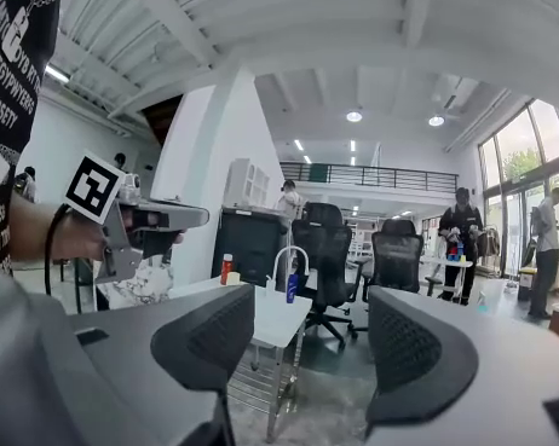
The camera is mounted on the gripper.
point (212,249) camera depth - 151 cm.
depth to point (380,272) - 161 cm.
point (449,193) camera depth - 483 cm.
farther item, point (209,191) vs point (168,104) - Point (168,104).
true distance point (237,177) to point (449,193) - 708 cm.
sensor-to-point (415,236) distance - 153 cm.
